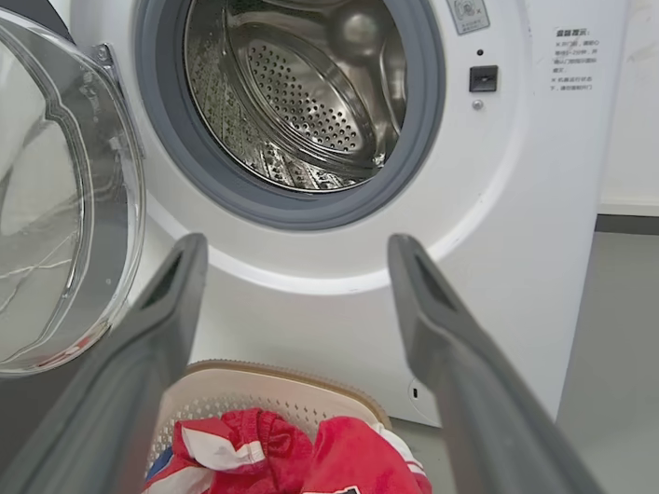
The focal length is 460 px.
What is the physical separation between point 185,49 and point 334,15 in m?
0.347

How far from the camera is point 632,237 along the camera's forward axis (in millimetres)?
1019

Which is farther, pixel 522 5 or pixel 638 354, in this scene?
pixel 638 354

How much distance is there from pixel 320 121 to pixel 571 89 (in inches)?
21.75

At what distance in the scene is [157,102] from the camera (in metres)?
0.519

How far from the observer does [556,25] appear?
1.136ft

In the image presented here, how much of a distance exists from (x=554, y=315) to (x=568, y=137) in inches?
7.45

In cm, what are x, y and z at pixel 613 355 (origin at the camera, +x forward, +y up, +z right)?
(76.3, -16.9, 44.2)

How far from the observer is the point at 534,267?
1.521 feet

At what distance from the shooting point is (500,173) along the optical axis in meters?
0.433

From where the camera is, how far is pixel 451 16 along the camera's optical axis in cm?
38.1

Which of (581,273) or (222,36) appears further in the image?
(222,36)

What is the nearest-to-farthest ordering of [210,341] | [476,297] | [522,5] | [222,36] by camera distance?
[522,5], [476,297], [210,341], [222,36]

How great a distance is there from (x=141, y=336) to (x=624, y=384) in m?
0.809

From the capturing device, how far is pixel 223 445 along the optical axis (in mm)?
532

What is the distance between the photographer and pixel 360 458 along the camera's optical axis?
1.379ft

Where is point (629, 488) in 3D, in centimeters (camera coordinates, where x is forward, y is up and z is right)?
(58.8, -29.0, 35.9)

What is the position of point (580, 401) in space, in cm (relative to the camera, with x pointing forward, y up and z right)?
(70.2, -22.1, 35.8)

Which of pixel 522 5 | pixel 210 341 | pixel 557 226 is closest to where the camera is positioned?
pixel 522 5

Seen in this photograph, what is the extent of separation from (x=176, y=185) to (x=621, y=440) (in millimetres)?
670

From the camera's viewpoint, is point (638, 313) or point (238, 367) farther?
point (638, 313)

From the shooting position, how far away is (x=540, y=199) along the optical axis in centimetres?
42.5

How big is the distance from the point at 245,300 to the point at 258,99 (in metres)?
0.449
